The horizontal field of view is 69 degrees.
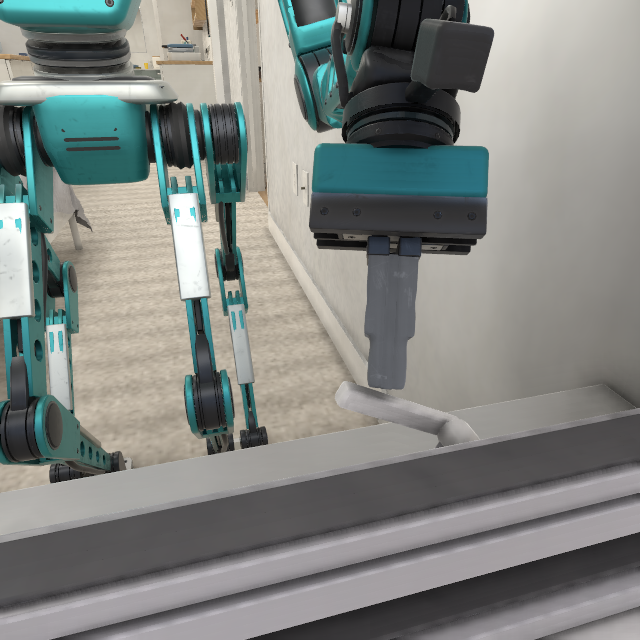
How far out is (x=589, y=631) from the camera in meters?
0.26

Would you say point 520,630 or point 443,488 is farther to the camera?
point 520,630

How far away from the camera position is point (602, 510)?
9.23 inches

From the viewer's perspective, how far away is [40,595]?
175 millimetres

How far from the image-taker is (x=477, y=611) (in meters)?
0.25

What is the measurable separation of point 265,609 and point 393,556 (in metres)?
0.06

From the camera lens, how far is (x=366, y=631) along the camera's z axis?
0.24m

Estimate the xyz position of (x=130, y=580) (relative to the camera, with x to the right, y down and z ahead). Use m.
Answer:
(-0.074, 0.102, 0.183)

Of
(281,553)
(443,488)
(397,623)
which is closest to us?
(281,553)

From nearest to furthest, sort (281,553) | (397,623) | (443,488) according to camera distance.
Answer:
(281,553) < (443,488) < (397,623)

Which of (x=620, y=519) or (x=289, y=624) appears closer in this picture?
(x=289, y=624)

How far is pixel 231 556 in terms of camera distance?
7.56 inches

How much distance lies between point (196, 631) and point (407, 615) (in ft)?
0.37

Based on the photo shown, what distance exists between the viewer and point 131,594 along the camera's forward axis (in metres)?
0.18

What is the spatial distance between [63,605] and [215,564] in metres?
0.06

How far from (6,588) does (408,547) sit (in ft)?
0.53

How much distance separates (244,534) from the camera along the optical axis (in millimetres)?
197

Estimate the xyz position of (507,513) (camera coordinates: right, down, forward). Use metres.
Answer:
(0.088, 0.091, 0.220)

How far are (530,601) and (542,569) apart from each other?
0.02 meters

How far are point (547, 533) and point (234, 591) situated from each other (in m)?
0.15

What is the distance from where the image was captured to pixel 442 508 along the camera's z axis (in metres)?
0.21

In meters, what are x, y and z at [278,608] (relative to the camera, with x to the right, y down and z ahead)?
(-0.018, 0.123, 0.199)

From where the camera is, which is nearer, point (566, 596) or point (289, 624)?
point (289, 624)
